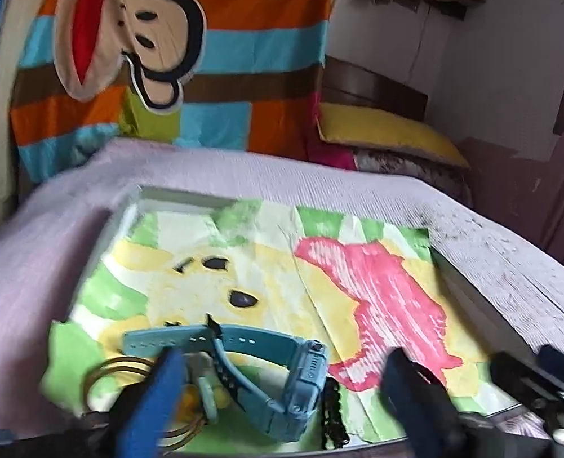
### From this vantage point, how far off is pixel <420, 449>? Reply in plain English.
7.2 cm or so.

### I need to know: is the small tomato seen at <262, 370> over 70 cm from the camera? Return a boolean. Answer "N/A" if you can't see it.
N/A

### Can you see whether pixel <106, 350> or pixel <394, 218> is farther from the camera? Reply in plain English.
The farther one is pixel <394, 218>.

### Is there a metal tray in view? Return a boolean.
true

